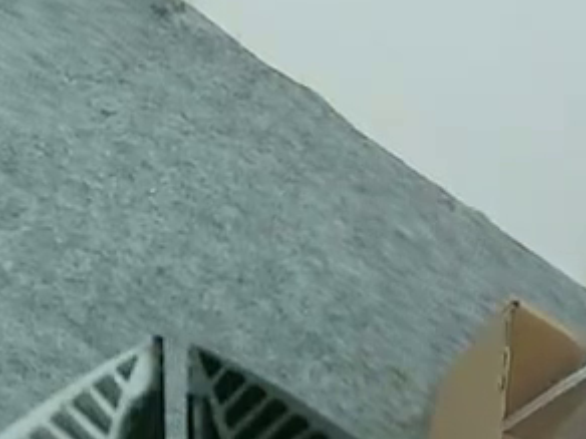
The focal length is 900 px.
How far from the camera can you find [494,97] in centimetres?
47.1

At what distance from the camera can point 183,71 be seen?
1.160 ft

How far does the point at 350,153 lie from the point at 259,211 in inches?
2.93

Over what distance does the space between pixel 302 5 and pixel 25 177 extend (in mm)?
249

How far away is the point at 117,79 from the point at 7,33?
0.135 feet

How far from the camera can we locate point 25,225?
0.262 m

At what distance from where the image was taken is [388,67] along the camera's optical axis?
481 mm

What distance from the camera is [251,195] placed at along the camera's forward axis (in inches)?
12.63

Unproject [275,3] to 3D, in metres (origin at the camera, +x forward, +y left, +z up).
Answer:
(0.490, 0.009, 0.117)

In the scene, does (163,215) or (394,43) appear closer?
(163,215)

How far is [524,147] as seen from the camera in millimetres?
475

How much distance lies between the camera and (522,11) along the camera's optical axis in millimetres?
449

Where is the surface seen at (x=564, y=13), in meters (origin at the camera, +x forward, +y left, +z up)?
(0.442, -0.131, 0.099)

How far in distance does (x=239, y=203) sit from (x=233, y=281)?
36 millimetres

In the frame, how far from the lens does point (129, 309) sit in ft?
0.844

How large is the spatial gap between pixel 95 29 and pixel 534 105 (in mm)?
232

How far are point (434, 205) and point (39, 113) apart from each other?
0.174 meters

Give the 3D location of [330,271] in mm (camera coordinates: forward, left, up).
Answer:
(320, -13, -18)

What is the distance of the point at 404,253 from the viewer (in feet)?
1.162

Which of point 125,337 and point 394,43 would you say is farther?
point 394,43
